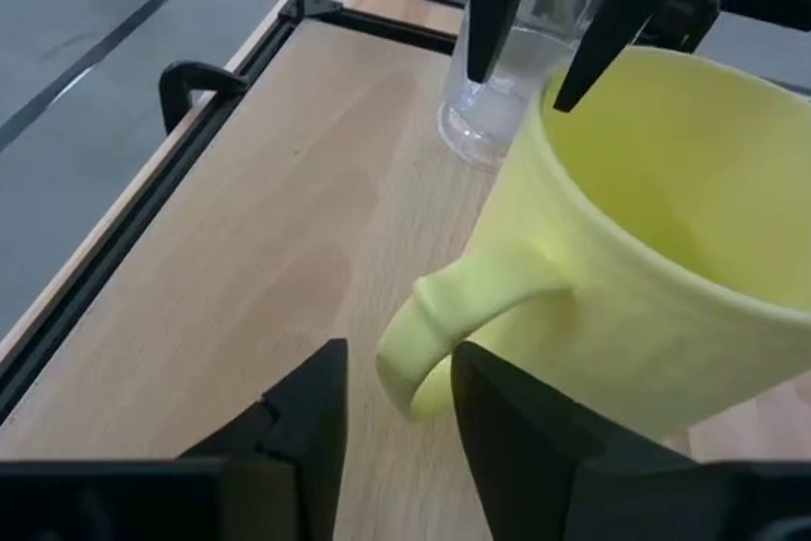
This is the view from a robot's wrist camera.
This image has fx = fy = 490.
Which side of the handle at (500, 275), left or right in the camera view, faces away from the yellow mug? left
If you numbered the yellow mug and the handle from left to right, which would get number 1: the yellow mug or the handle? the handle
